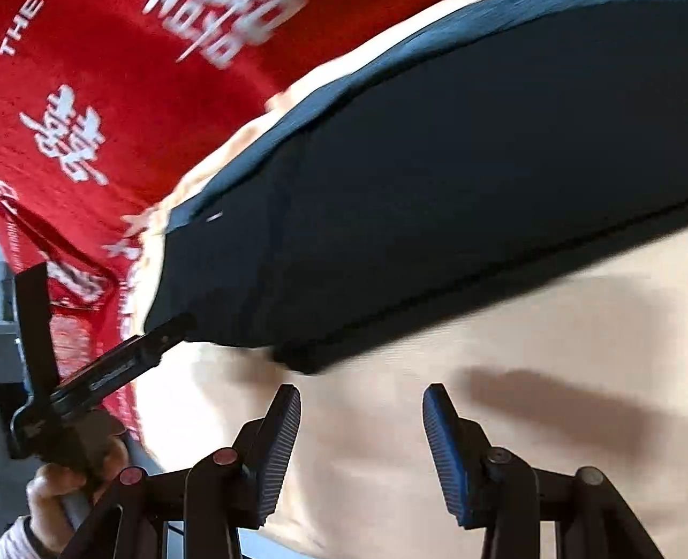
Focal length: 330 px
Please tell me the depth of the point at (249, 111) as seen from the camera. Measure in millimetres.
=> 372mm
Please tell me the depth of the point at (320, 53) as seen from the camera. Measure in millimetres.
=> 284mm
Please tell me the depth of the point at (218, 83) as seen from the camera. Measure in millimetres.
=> 327mm
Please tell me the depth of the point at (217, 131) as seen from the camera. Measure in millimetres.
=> 405mm
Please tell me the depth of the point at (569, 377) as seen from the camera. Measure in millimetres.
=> 135mm
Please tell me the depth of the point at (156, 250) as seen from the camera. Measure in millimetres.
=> 557mm
